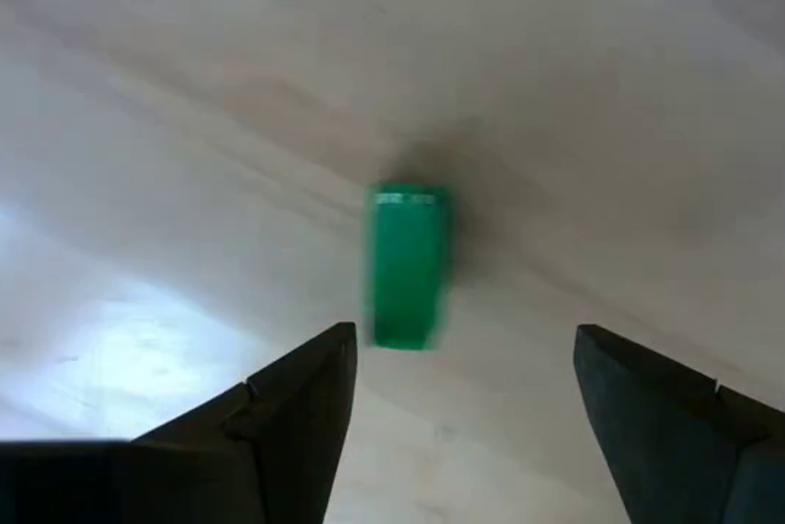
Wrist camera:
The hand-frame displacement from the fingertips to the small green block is 16mm to the left, 31mm up and 9mm forward.
